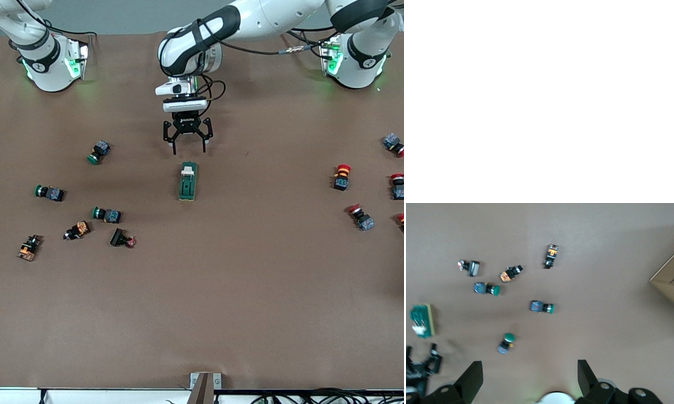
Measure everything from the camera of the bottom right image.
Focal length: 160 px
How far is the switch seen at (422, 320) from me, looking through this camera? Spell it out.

Fifty-five centimetres

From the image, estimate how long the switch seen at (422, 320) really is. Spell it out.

Twelve centimetres

